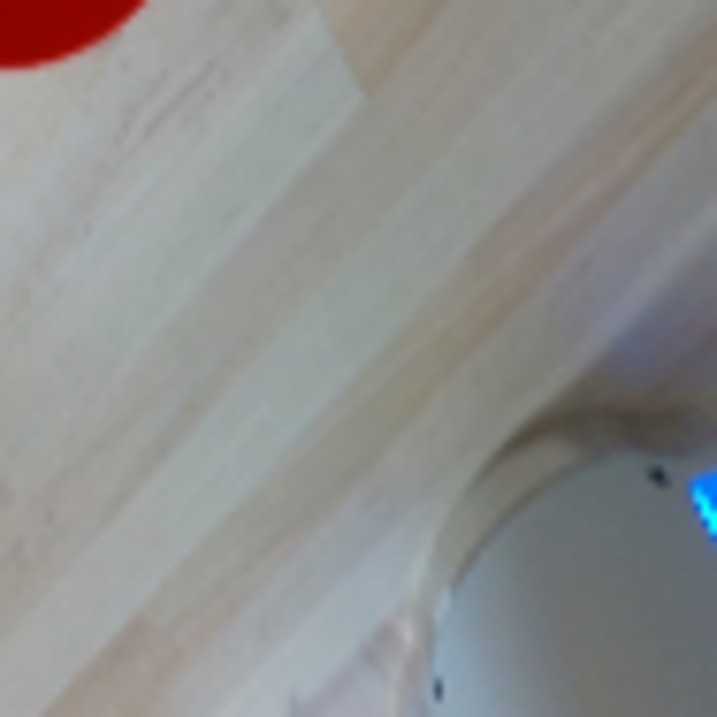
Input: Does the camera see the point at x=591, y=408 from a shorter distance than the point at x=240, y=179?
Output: no
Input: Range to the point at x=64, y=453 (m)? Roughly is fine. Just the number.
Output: 0.36
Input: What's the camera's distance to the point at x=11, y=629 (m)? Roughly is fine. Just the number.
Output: 0.39
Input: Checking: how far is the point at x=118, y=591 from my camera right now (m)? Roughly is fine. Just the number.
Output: 0.40
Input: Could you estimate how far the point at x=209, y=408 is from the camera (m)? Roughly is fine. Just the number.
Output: 0.37
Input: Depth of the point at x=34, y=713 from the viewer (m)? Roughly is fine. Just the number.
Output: 0.42
